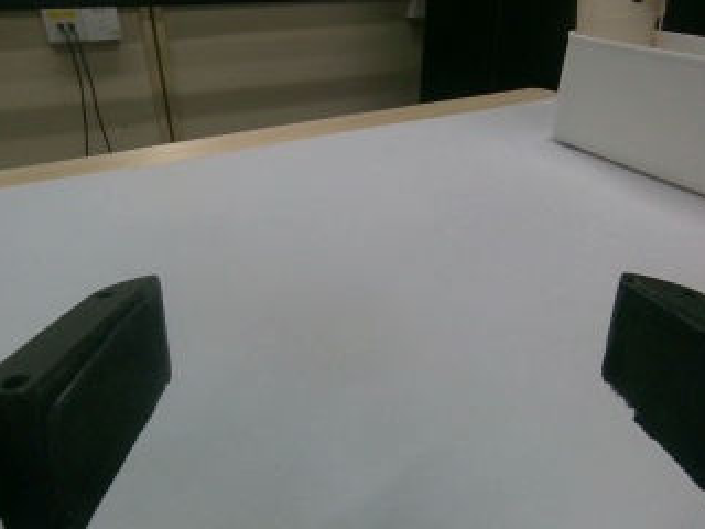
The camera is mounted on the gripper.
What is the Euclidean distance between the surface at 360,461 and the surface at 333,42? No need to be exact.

approximately 164cm

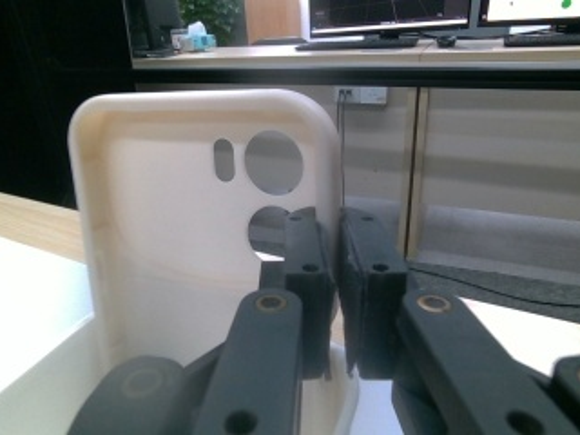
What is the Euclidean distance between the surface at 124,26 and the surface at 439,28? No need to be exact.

approximately 103cm

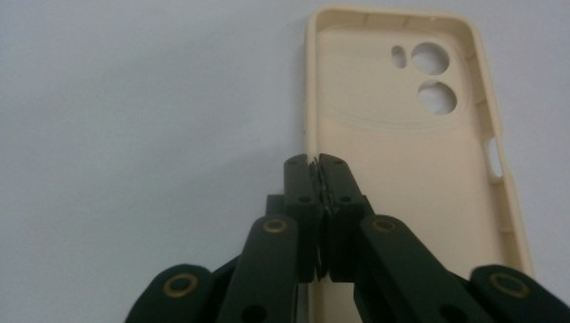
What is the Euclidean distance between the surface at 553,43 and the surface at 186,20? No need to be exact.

approximately 20cm

